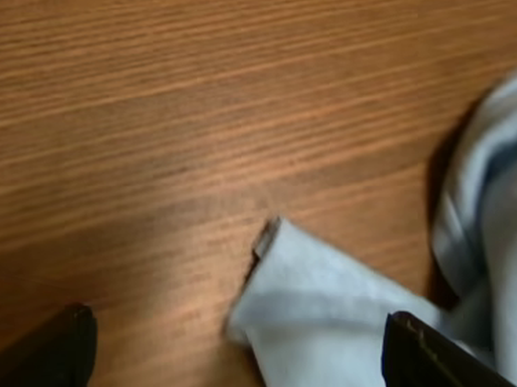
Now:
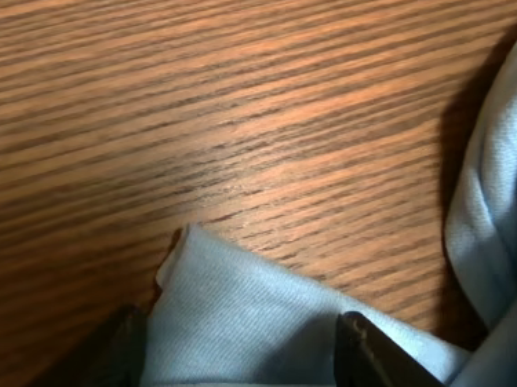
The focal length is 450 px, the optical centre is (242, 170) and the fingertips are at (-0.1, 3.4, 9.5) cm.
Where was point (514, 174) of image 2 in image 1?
[474, 198]
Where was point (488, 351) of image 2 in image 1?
[460, 313]
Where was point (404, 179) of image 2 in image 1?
[404, 201]
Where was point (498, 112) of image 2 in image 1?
[462, 159]
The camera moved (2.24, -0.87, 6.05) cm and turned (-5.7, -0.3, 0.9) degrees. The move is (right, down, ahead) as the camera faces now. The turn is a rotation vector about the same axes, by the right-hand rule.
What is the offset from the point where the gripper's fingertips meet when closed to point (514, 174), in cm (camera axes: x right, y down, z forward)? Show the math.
Same point in image 1: (474, 198)
Lens distortion: small
With the camera's turn undone = (474, 198) rotated by (5.7, 0.3, -0.9) degrees = (477, 150)
Parallax in x = 477 - 514 = -37 px
Pixels from centre = 477 - 242 = 235 px
Depth = (focal length * move right - pixels from centre * move ahead) / parallax = (450 * 2.24 - 235 * 6.05) / (-37) = (1008 - 1421.75) / (-37) = -413.75 / (-37) = 11.2 cm
Right of the camera = (x - centre x) * depth / focal length = (514 - 242) * 11.2 / 450 = 6.8 cm
Down from the camera = (y - centre y) * depth / focal length = (174 - 170) * 11.2 / 450 = 0.1 cm
Offset = (right, down, depth) - fingertips = (6.8, 0.1, 11.2) - (-0.1, 3.4, 9.5) = (6.9, -3.3, 1.7) cm
Between the fingers? no
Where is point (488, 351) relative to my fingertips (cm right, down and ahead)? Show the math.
Same point in image 1: (460, 313)
Lens distortion: small
With the camera's turn undone = (460, 313) rotated by (5.7, 0.3, -0.9) degrees = (459, 262)
Parallax in y = 262 - 351 = -89 px
Pixels from centre = 262 - 170 = 92 px
Depth = (focal length * move down - pixels from centre * move ahead) / parallax = (450 * (-0.87) - 92 * 6.05) / (-89) = (-391.5 - 556.6) / (-89) = -948.1 / (-89) = 10.7 cm
Right of the camera = (x - centre x) * depth / focal length = (488 - 242) * 10.7 / 450 = 5.8 cm
Down from the camera = (y - centre y) * depth / focal length = (351 - 170) * 10.7 / 450 = 4.3 cm
Offset = (right, down, depth) - fingertips = (5.8, 4.3, 10.7) - (-0.1, 3.4, 9.5) = (5.9, 0.9, 1.2) cm
Between the fingers? no
